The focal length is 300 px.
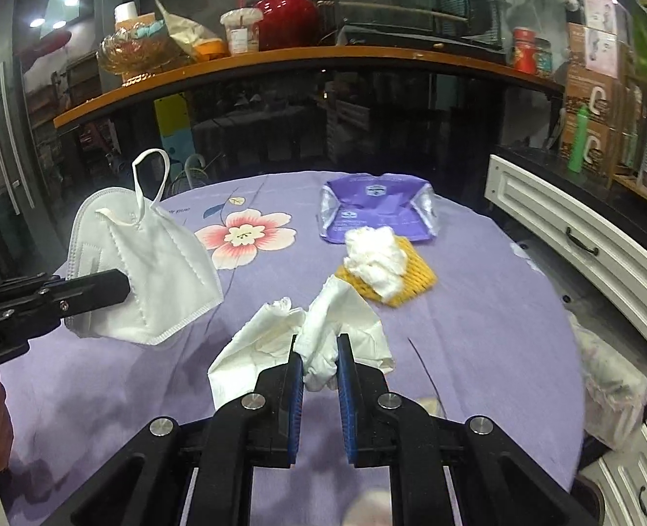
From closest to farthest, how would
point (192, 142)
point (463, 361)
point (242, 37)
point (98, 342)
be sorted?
1. point (463, 361)
2. point (98, 342)
3. point (242, 37)
4. point (192, 142)

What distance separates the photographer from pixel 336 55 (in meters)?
0.56

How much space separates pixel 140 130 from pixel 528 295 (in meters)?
1.19

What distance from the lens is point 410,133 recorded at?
4.855 feet

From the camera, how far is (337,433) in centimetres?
19.0

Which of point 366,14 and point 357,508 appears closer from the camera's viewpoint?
point 357,508

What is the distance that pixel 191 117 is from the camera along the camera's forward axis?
1262 millimetres

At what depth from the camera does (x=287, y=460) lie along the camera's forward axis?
6.4cm

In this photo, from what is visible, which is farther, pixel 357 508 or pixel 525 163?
pixel 525 163

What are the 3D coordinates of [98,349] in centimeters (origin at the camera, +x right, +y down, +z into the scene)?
(-24.9, 9.6, 25.5)

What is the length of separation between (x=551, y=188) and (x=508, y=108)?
0.76 metres

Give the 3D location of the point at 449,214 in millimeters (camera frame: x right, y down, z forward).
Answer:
(198, -77, 438)

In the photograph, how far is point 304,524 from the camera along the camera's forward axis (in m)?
0.13

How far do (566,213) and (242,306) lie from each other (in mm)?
726

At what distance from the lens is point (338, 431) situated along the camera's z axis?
19.1cm

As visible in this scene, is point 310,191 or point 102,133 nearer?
point 310,191

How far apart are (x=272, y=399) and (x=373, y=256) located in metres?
0.22

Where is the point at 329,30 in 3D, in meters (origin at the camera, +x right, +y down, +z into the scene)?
(0.020, -0.647, 0.653)

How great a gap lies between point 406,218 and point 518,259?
16.4cm

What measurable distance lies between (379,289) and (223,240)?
254mm

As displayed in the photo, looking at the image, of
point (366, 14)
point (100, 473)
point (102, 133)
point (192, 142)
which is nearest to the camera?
point (100, 473)

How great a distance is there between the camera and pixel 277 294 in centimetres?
31.8

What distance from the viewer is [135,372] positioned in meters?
0.23
